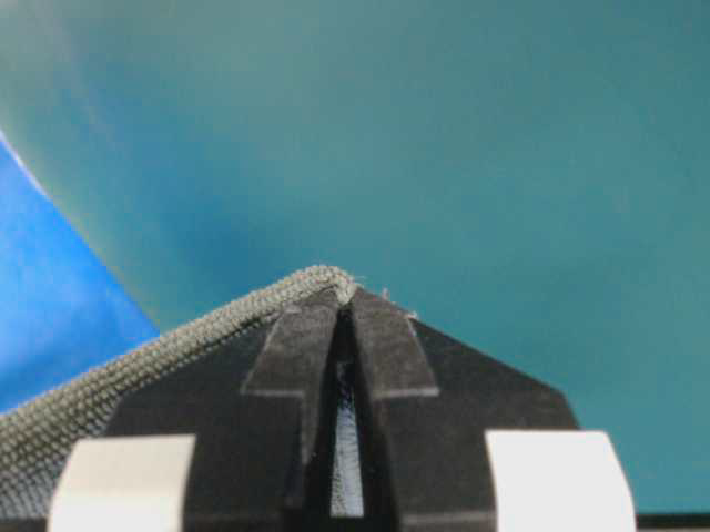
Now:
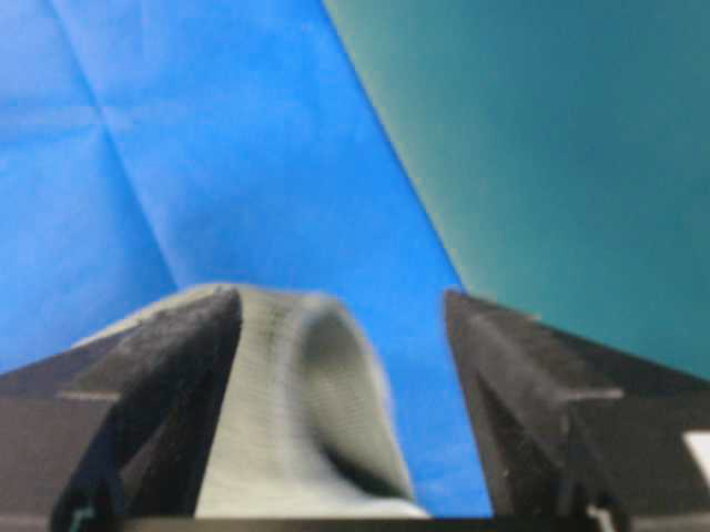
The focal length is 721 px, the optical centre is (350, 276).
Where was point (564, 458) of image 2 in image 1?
on the gripper
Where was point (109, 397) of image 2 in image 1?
on the gripper
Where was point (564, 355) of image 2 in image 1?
on the gripper
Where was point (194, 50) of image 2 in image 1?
out of view
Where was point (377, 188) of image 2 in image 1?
hidden
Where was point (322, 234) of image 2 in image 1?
hidden
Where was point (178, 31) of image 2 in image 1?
out of view
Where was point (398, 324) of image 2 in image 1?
hidden
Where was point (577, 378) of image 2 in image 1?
on the gripper
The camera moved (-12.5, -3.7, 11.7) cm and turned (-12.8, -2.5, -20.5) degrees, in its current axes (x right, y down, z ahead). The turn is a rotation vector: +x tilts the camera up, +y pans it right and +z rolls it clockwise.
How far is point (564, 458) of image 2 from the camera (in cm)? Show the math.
Match in image 1: it moves with the camera, so can't triangulate
Estimated depth ≈ 9.6 cm
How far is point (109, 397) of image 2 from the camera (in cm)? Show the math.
Match in image 1: it moves with the camera, so can't triangulate
Estimated depth ≈ 9.1 cm
